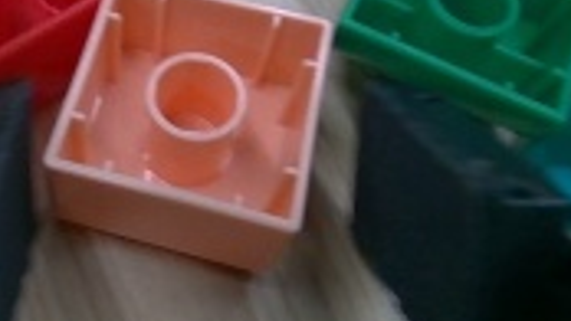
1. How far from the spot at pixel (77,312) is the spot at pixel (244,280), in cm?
2.5 cm
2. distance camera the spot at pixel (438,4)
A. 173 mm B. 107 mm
B
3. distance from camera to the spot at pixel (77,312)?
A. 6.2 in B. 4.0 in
B
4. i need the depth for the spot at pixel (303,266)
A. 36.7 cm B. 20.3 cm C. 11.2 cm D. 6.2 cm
C
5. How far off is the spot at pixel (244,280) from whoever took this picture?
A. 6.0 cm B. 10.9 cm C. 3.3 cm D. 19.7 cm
B
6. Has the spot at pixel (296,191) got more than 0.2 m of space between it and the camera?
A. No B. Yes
A
